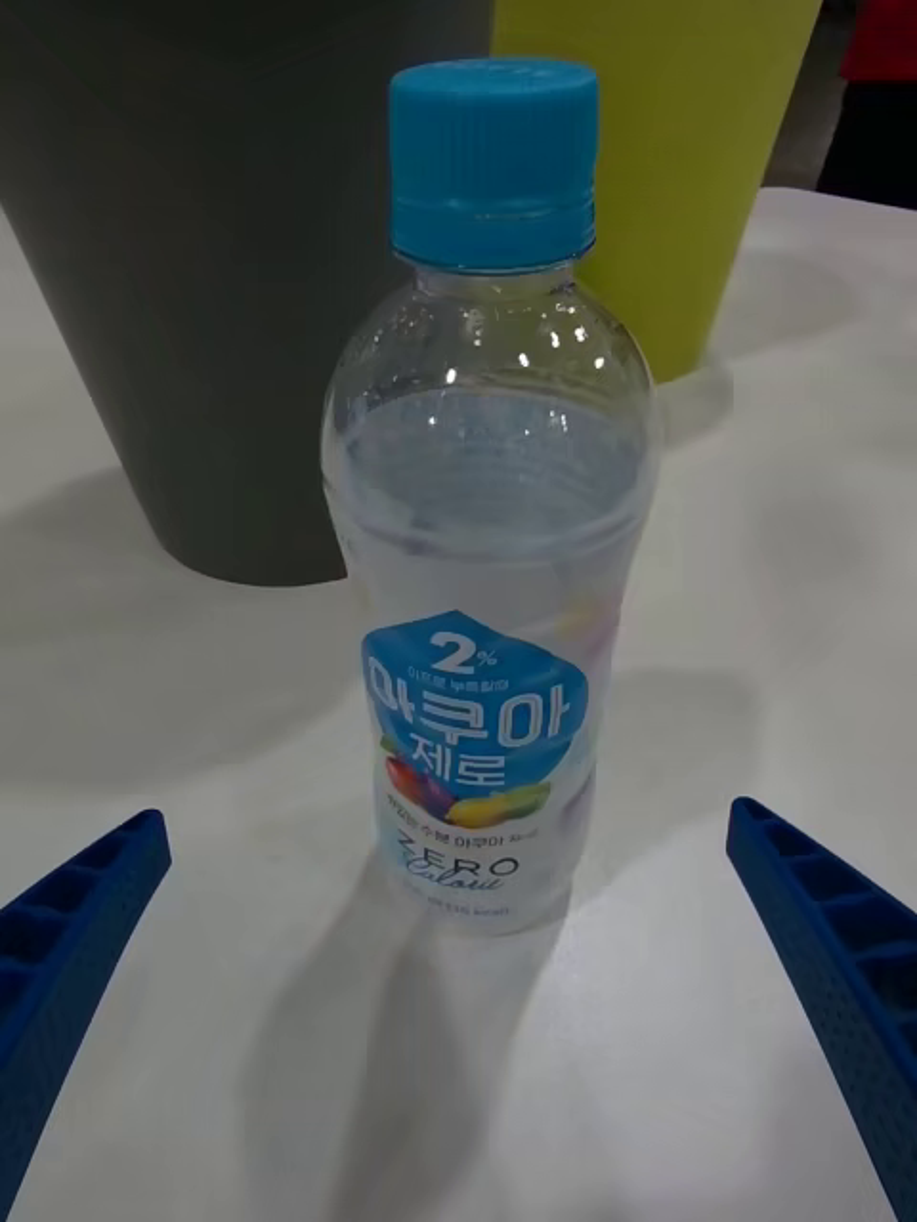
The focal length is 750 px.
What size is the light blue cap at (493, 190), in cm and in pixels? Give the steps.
Real size ≈ 3.1 cm
Opposite edges: (493, 60), (493, 270)
Size in the image = 270 − 60 = 210 px
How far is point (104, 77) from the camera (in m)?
0.200
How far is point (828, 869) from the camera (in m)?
0.116
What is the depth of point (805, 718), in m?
0.293
